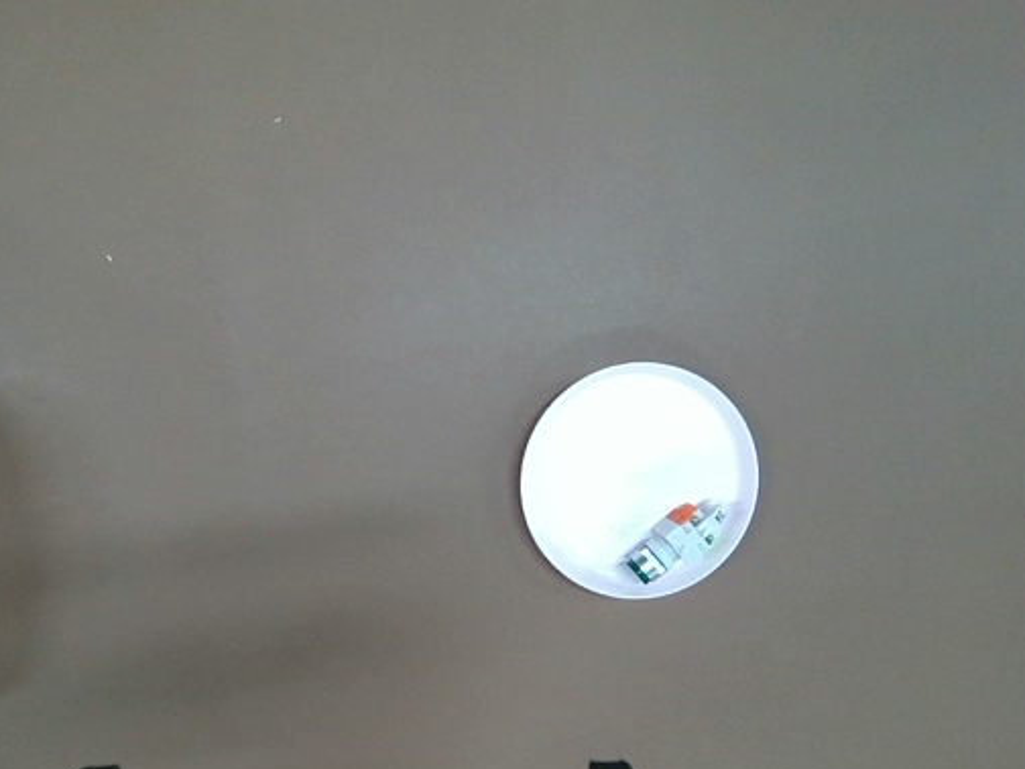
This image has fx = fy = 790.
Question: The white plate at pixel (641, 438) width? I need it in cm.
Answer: 18.5 centimetres

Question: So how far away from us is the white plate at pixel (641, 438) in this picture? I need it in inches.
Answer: 24.4 inches

